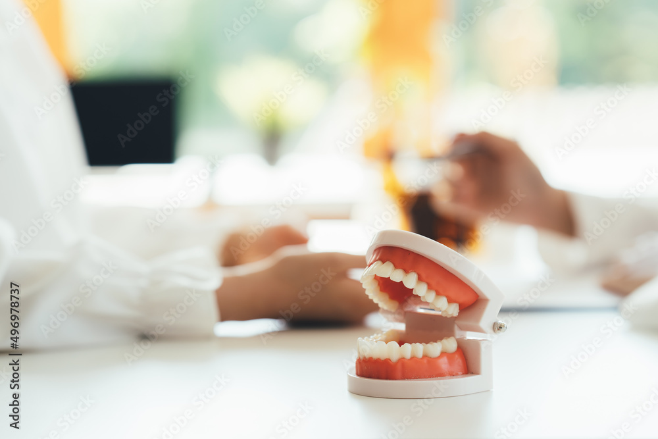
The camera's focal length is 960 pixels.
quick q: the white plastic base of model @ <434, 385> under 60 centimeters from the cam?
Yes
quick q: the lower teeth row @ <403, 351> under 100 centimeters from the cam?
Yes
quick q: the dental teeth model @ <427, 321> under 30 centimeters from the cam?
No
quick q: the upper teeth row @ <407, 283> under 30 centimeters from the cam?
No
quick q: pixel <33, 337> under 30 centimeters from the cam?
No
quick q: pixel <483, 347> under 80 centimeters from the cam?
Yes
